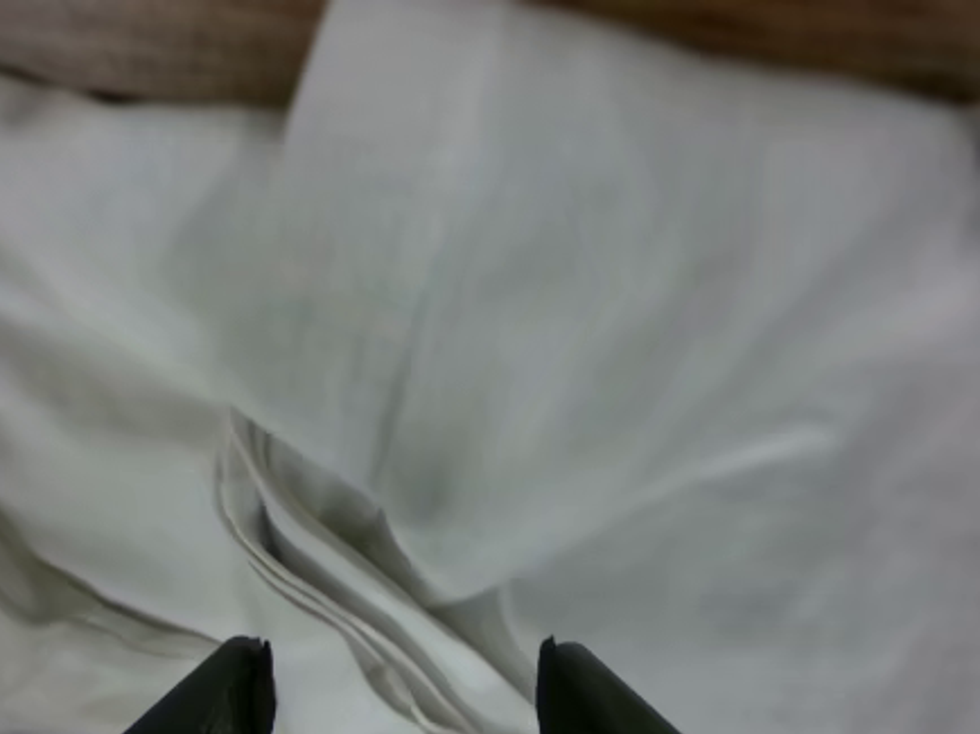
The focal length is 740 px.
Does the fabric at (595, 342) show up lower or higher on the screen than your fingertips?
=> higher
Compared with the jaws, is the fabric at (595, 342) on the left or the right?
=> right
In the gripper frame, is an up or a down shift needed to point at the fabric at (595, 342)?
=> up
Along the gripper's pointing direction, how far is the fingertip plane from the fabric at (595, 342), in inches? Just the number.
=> 1.8
